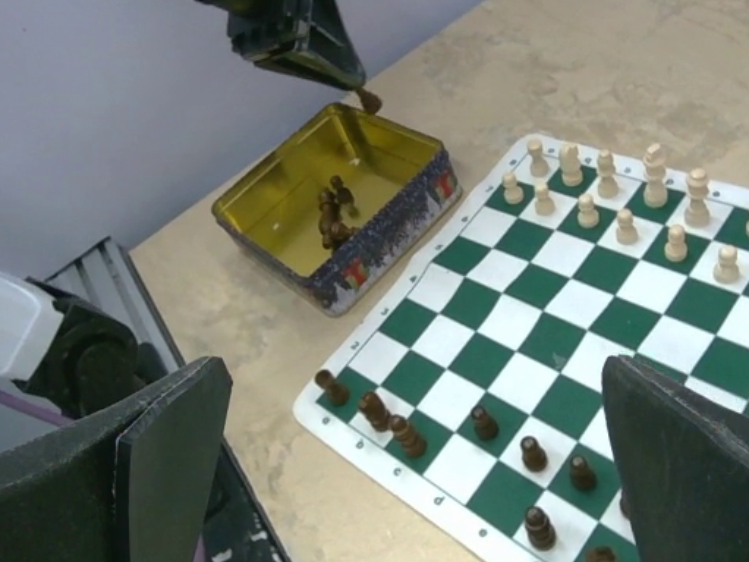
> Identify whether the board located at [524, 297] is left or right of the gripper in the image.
Right
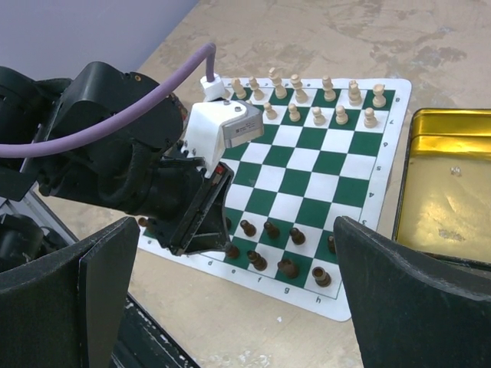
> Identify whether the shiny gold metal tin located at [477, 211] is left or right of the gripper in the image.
Right
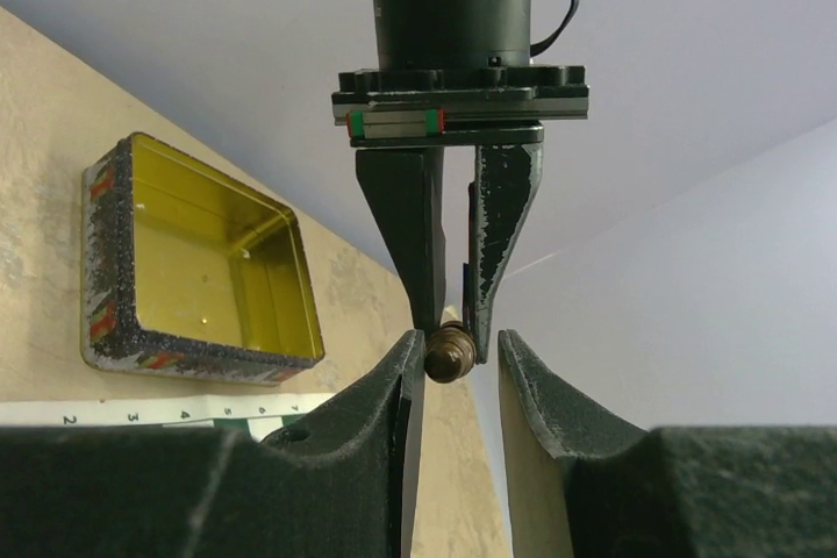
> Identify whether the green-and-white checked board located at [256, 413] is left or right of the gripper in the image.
Left
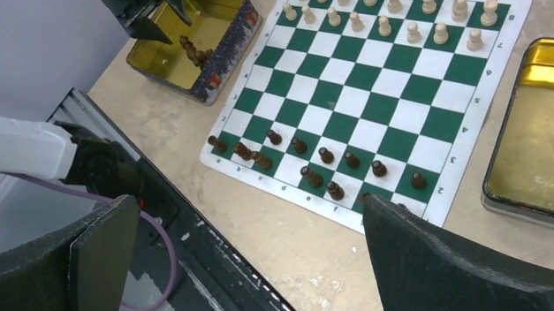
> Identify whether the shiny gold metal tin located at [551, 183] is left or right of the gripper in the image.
Right
